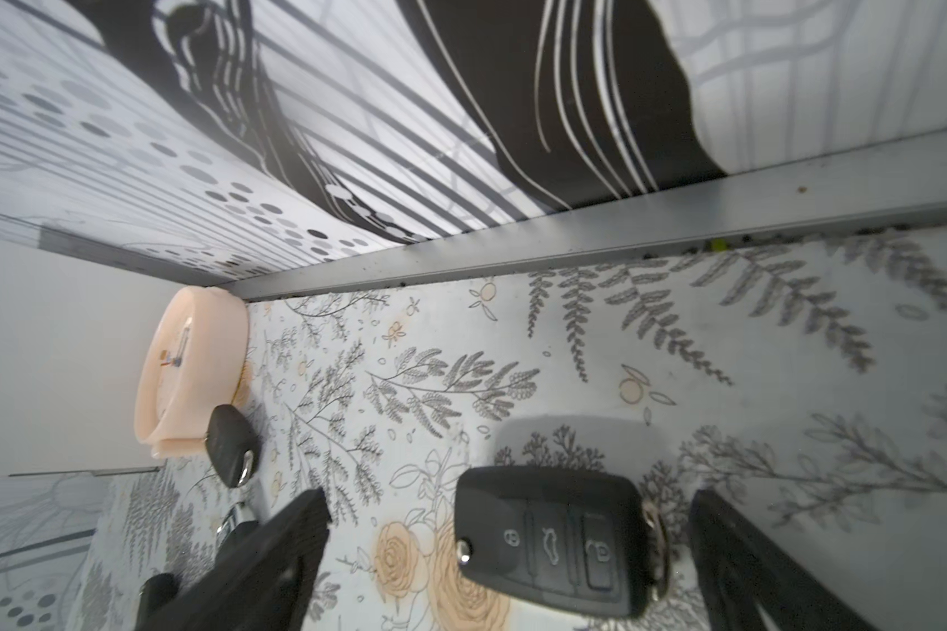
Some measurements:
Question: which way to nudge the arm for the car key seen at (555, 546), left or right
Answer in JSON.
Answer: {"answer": "right"}

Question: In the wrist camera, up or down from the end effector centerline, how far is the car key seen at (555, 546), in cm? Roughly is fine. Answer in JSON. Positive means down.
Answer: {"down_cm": 2}

